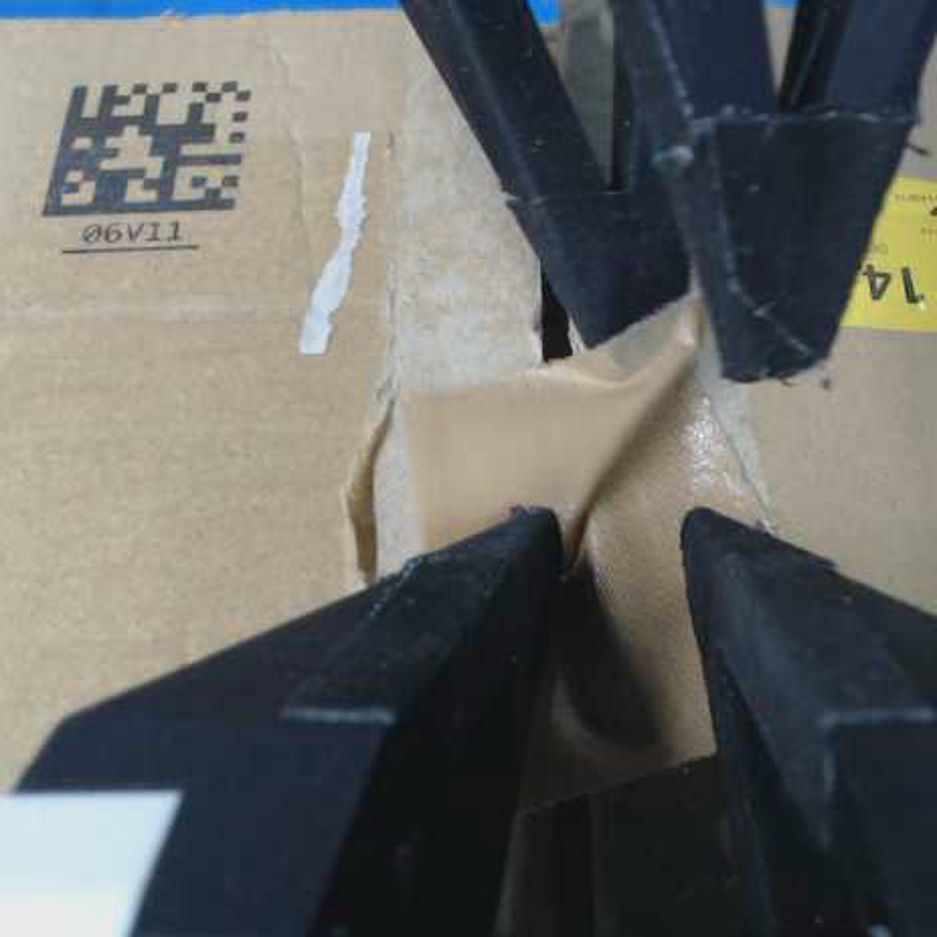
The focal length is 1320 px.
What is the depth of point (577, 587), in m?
0.17
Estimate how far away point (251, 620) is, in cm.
17.3
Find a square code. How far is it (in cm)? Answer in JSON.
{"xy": [152, 148], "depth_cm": 21.6}
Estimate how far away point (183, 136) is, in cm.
21.7
